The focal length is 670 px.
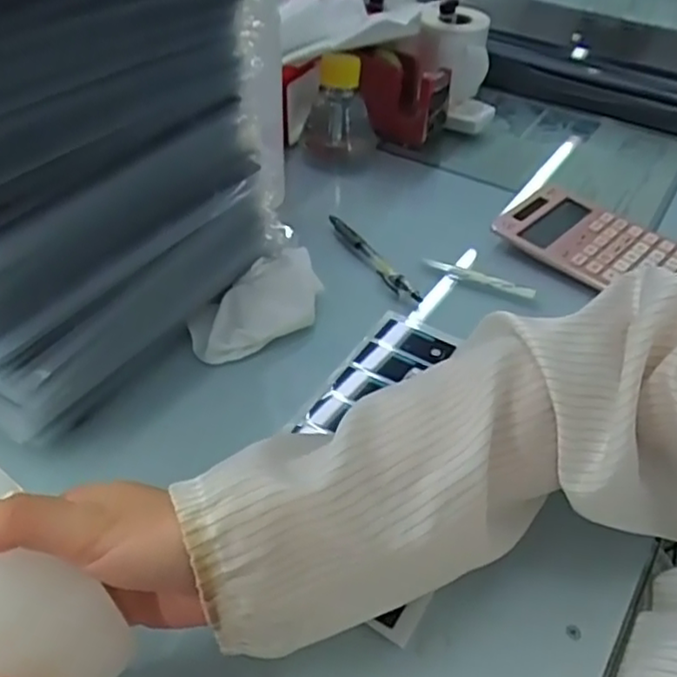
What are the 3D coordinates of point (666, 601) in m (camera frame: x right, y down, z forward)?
(0.178, 0.144, 0.368)

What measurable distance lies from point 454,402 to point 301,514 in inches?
3.97

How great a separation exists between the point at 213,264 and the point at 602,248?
0.339 metres

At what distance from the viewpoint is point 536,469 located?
343 millimetres

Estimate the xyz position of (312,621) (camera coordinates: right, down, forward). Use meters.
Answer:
(-0.012, 0.128, 0.302)

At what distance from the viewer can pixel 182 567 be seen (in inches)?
10.49

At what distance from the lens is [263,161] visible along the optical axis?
1.816 feet

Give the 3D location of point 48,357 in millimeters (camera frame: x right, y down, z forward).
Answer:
(-183, 12, 423)

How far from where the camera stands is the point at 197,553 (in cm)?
26.3

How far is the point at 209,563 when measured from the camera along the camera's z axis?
266 millimetres

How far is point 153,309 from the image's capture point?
50.4cm

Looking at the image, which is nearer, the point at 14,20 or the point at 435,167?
the point at 14,20

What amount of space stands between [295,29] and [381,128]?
0.162m

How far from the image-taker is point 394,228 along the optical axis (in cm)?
79.6

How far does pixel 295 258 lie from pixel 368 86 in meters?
0.283

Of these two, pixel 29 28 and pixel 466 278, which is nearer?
pixel 29 28

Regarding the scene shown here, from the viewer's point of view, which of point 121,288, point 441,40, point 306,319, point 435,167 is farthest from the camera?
point 441,40

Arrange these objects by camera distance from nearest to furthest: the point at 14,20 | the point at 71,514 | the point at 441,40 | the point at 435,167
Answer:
the point at 71,514, the point at 14,20, the point at 435,167, the point at 441,40

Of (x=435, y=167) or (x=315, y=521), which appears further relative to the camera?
(x=435, y=167)

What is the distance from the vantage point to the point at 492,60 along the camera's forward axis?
0.882 meters

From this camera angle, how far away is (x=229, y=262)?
55.3 centimetres

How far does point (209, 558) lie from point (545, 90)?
30.90 inches

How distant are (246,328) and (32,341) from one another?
16.0 centimetres
